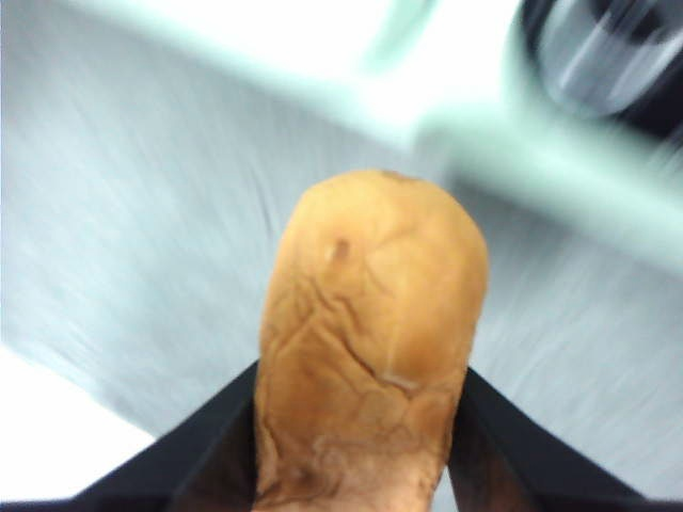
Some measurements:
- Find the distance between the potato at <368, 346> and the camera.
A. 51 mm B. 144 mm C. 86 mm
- C
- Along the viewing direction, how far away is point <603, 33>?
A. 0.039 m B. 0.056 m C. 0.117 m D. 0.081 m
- C
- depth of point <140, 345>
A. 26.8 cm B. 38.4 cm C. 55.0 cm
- A
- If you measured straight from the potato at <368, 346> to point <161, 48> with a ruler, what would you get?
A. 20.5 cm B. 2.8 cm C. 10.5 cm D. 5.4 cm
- A
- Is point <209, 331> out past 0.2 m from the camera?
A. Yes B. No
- A
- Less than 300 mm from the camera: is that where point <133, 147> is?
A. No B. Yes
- B
